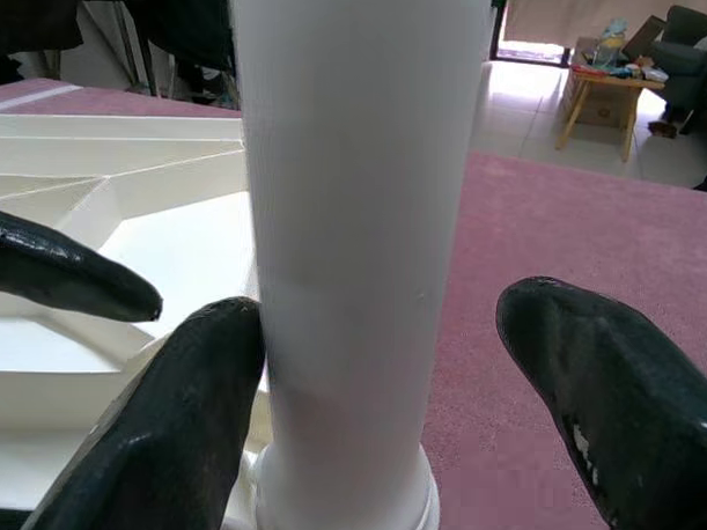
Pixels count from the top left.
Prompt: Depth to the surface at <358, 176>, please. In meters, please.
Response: 0.067m.

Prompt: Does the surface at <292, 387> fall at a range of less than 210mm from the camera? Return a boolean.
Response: True

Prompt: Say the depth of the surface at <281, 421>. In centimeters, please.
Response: 9.8cm.

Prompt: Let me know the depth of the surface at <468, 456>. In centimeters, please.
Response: 22.3cm.

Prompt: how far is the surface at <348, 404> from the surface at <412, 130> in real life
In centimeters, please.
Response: 5.1cm.

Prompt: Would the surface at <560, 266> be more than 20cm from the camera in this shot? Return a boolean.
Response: True

